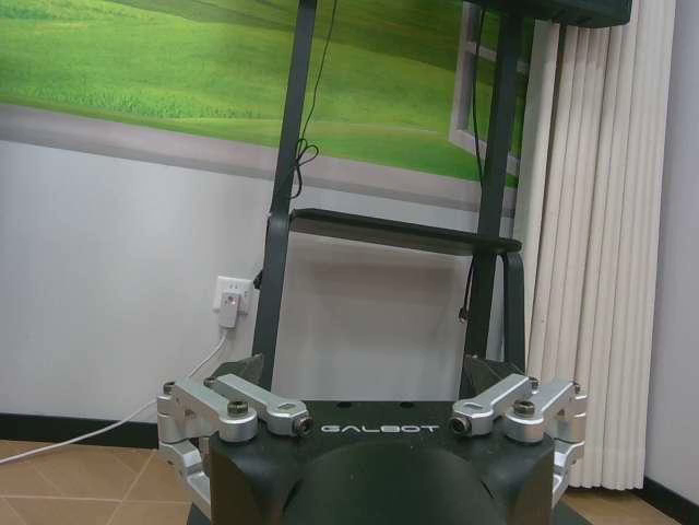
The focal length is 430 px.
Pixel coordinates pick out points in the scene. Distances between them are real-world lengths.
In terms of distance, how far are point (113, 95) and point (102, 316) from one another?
53.4 centimetres

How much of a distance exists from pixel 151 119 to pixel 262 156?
0.28m

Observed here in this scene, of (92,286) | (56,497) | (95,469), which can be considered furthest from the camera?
(92,286)

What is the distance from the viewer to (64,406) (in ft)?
3.29

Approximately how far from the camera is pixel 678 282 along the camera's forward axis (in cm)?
106.5

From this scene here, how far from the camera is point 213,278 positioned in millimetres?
1060

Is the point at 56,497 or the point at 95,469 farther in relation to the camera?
the point at 95,469

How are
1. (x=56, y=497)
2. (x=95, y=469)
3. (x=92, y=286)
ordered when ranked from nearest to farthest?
(x=56, y=497) < (x=95, y=469) < (x=92, y=286)

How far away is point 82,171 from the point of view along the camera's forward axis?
3.326 feet

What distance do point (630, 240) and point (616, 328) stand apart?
0.754 feet

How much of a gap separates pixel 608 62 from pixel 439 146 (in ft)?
1.55

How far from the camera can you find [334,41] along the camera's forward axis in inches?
43.76

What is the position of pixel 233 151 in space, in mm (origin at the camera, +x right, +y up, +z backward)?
(-277, 288, -1070)

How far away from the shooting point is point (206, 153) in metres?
1.06

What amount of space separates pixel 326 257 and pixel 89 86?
703mm

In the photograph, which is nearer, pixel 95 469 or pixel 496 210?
pixel 95 469

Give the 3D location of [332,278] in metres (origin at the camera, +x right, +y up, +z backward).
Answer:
(-0.028, -0.032, -1.110)

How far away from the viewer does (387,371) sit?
113.2 cm

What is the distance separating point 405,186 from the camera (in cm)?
114.1

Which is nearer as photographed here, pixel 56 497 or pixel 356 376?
pixel 56 497

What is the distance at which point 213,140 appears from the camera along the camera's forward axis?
106.2cm

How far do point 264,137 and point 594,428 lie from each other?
1099mm

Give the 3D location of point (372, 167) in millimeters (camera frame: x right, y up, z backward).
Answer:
(78, 259, -1127)
